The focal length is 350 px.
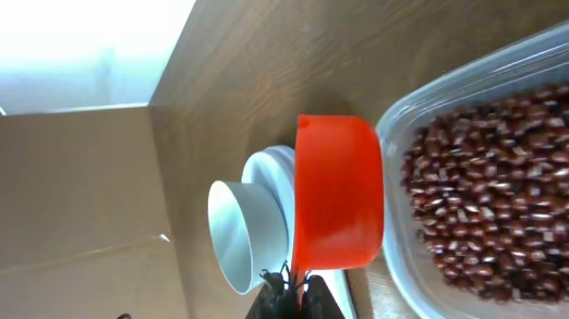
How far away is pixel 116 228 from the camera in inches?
41.53

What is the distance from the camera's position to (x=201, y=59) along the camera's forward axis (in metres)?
0.637

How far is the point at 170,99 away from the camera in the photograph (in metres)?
0.887

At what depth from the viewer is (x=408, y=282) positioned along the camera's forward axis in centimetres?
17.7

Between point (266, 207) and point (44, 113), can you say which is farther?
point (44, 113)

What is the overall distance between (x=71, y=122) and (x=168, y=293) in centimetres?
58.1

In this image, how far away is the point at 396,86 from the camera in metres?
0.259

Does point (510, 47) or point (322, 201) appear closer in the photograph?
point (322, 201)

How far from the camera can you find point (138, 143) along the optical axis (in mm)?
1123

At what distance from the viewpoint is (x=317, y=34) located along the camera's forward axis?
33.4 cm

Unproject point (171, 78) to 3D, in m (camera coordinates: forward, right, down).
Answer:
(0.847, -0.264, -0.190)

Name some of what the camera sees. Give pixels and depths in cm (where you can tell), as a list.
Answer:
- bowl (245,234)
- scoop (338,189): 10.2 cm

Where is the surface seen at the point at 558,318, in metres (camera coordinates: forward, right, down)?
(0.139, 0.114, 0.066)

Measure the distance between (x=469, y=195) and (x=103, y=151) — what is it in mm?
1100

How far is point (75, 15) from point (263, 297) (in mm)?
689

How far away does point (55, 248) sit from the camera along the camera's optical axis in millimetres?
971

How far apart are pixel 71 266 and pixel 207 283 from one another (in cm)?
43.3

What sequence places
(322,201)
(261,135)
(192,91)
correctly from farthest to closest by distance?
(192,91)
(261,135)
(322,201)
